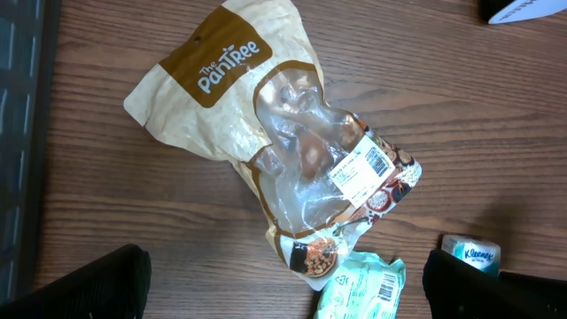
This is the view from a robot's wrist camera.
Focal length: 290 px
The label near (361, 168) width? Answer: About 1.9 inches across.
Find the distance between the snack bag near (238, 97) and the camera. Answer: Approximately 7.9 inches.
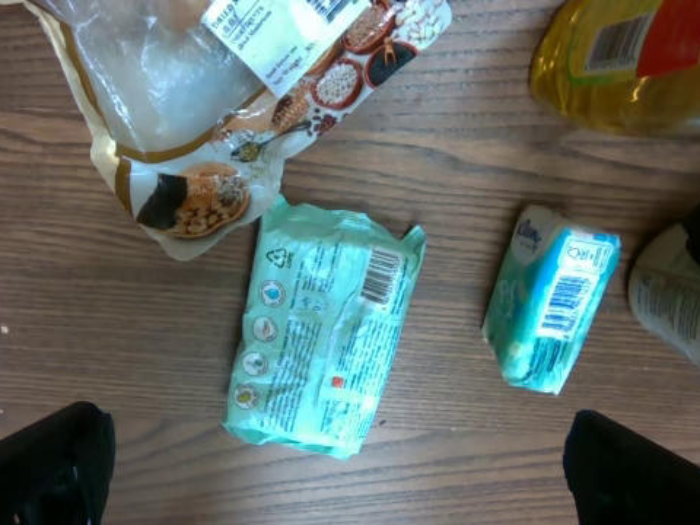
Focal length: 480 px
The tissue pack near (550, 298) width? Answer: About 1.9 inches across.
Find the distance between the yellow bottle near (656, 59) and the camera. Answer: Approximately 5.3 inches.
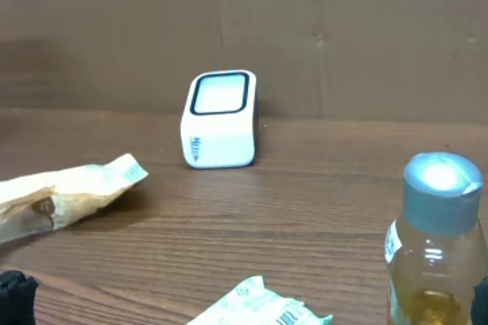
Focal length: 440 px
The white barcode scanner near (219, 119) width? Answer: About 3.7 inches across.
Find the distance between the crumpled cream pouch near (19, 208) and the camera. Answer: Approximately 16.5 inches.
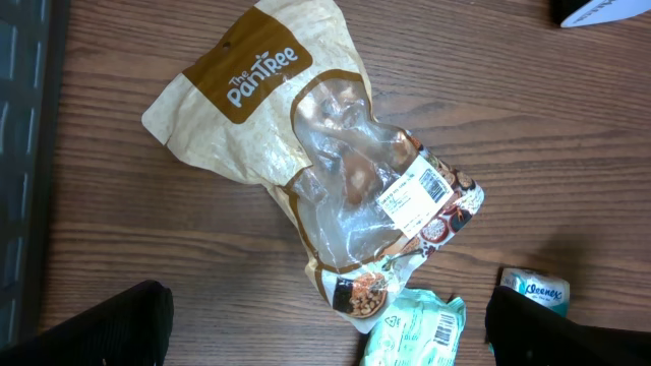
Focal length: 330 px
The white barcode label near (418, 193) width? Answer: About 1.9 inches across.
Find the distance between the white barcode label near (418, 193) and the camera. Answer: Approximately 9.1 inches.
